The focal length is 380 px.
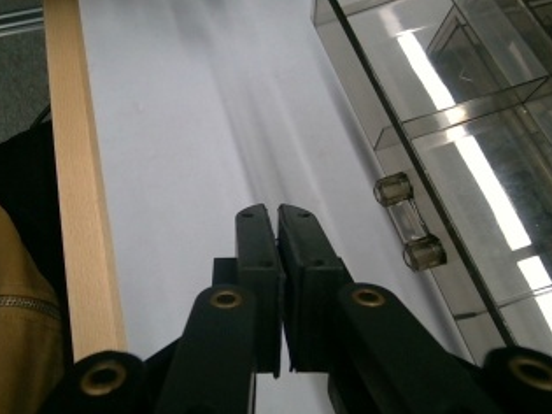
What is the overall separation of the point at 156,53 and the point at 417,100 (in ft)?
0.57

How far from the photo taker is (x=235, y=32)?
0.860 ft

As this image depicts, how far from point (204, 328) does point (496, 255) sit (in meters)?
0.20

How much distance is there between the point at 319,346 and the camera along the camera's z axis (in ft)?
0.26

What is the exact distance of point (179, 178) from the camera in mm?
219

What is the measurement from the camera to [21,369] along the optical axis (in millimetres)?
212

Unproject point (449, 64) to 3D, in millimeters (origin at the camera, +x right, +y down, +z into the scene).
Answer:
(106, -88, 246)

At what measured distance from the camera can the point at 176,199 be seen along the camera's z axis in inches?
8.42

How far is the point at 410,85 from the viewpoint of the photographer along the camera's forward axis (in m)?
0.26

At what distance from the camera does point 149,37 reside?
0.25 m

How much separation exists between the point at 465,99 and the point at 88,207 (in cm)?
23.9

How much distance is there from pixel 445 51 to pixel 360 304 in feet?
0.75

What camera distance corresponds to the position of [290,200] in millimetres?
219

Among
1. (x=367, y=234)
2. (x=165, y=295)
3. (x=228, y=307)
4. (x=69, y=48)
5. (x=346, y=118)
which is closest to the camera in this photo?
(x=228, y=307)

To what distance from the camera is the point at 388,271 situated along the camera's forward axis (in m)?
0.21

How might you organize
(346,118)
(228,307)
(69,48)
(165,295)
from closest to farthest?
(228,307)
(165,295)
(346,118)
(69,48)

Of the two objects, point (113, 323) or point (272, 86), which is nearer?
point (113, 323)

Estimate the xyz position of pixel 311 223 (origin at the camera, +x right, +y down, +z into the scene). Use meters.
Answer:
(0.008, 0.004, 0.095)

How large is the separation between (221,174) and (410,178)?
115 mm

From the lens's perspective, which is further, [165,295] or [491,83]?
[491,83]

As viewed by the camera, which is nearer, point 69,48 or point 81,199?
point 81,199

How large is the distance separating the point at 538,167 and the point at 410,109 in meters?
0.08

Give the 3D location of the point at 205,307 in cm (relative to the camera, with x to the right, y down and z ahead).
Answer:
(-1.2, 1.8, 6.6)
